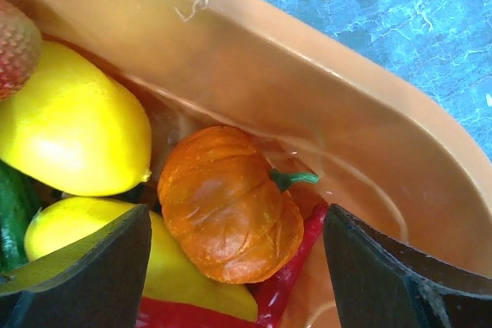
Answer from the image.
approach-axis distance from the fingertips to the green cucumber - 0.019 meters
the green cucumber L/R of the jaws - Left
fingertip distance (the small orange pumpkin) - 0.004 meters
